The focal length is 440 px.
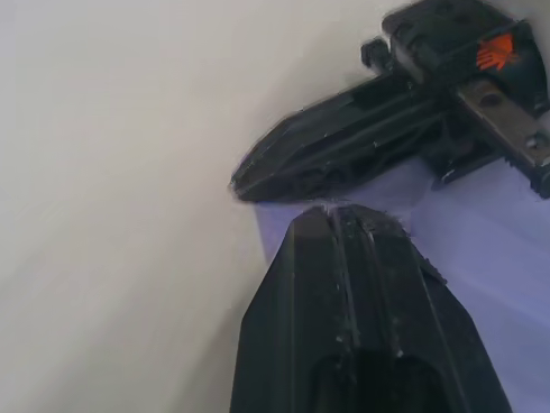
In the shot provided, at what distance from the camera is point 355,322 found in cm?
5.9

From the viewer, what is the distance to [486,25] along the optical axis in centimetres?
11.8

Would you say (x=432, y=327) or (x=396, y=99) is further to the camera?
(x=396, y=99)

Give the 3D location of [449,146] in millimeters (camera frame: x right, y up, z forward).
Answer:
(55, 19, 135)

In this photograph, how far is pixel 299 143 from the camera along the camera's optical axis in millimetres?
129

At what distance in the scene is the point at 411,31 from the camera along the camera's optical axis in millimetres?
125

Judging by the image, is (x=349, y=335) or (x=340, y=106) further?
(x=340, y=106)

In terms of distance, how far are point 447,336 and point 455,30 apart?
9.5 centimetres

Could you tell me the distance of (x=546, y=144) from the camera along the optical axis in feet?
0.349

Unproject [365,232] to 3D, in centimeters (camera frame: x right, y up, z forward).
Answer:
(1.5, -0.4, 7.4)

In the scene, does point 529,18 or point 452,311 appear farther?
point 529,18

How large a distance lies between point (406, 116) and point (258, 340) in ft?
0.291

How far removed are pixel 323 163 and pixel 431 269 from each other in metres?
0.062

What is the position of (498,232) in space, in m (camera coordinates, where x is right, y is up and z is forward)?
(0.072, -0.009, 0.138)

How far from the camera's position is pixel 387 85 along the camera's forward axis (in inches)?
5.24

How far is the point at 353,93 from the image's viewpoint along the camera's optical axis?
135mm

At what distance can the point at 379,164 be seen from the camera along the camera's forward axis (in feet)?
0.438

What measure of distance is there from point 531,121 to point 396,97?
38 mm

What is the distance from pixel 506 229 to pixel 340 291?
10.2 centimetres

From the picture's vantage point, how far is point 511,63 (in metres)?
0.119

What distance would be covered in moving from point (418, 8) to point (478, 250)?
0.077 meters
